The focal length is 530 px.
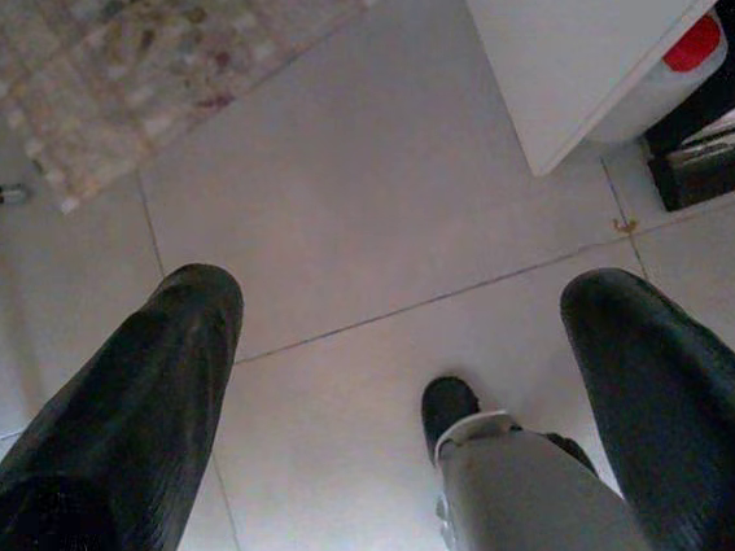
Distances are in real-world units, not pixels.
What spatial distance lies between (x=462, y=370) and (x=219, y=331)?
549 mm

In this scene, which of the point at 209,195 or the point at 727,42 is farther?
the point at 209,195

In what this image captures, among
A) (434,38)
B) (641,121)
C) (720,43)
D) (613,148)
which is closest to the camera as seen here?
(720,43)

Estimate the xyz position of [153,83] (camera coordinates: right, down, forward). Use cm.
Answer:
(-27.3, -24.6, 67.0)

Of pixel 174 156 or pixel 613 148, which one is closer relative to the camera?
pixel 613 148

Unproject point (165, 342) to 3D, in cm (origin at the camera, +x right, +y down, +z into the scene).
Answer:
(-2.8, 0.9, 7.3)

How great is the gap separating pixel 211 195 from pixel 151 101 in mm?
148

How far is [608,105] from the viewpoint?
0.407 m

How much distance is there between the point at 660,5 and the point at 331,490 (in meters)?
0.561

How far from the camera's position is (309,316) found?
2.071 ft

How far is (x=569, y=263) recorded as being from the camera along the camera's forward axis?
609mm

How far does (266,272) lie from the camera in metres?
0.640

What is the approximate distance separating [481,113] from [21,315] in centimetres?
62.6

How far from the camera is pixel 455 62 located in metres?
0.637

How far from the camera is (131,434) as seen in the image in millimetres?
61

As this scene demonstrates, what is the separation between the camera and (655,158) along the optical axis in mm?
588

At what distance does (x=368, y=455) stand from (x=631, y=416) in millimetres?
571

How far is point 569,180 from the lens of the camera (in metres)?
0.615

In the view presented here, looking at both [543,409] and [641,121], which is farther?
[543,409]

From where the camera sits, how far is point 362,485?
61.7cm

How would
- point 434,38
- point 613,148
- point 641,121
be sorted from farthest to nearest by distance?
point 434,38 → point 613,148 → point 641,121

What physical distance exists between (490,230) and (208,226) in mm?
343

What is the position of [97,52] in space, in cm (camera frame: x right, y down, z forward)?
(-35.0, -28.9, 67.9)
